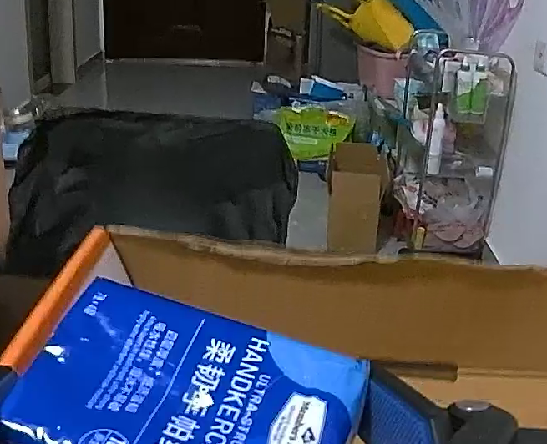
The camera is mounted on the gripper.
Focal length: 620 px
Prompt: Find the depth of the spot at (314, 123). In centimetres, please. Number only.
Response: 246.9

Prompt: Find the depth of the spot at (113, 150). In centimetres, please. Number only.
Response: 105.8

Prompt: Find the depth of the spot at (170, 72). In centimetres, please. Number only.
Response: 425.8

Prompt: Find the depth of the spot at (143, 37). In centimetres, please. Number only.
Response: 444.5

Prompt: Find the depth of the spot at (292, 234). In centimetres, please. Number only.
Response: 216.3

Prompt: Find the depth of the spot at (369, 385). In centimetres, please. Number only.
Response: 13.6

